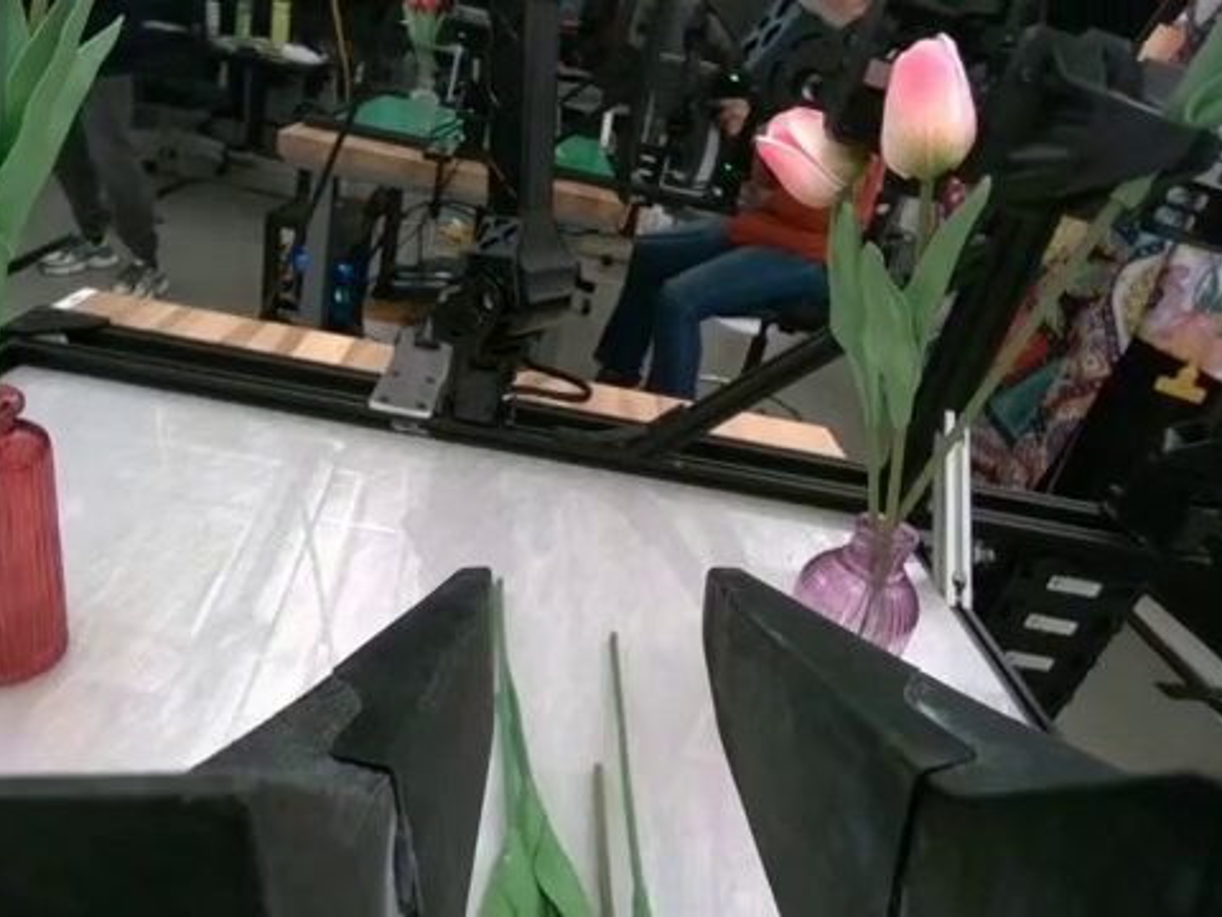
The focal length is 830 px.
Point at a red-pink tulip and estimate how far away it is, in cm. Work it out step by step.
Pixel: (927, 138)
Edge pixels: (884, 106), (973, 106)
Span in pixels = 973 - 884 = 89 px
Real span ≈ 3.1 cm
Distance from the camera = focal length · real span / span in pixels = 830 · 3.1 / 89 = 28.9 cm
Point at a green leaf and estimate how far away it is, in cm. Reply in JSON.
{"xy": [933, 276], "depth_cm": 31.8}
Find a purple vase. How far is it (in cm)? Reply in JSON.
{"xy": [854, 587], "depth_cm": 40.2}
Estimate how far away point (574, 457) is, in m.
0.665
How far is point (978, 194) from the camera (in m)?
0.304
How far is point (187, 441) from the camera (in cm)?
58.6
